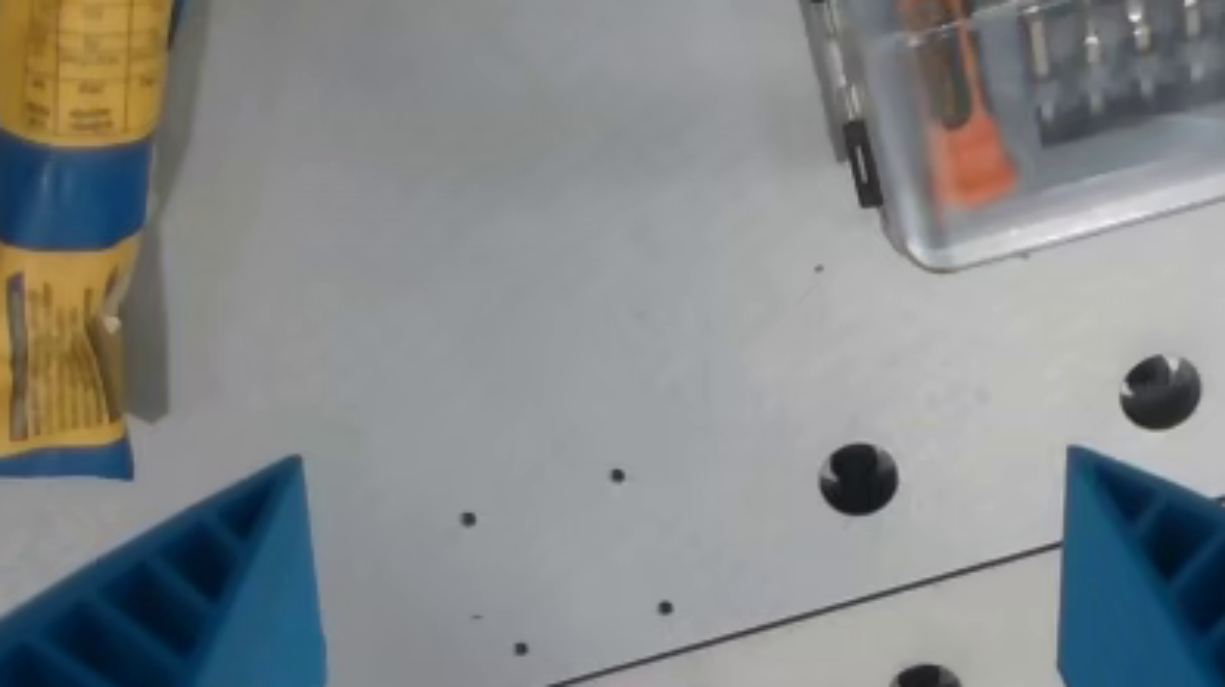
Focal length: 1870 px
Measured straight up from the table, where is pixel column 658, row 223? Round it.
It's 0 cm up.
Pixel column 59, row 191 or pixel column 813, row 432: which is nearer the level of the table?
Pixel column 813, row 432 is lower.
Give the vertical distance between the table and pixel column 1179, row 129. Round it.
Its height is 2 cm.
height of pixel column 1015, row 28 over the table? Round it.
Its height is 2 cm.
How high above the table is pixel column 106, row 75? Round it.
Its height is 3 cm.
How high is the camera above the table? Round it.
The camera is at 39 cm.
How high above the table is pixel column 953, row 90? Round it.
Its height is 2 cm.
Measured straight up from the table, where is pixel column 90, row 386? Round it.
It's 3 cm up.
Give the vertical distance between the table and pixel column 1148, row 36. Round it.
It's 2 cm up.
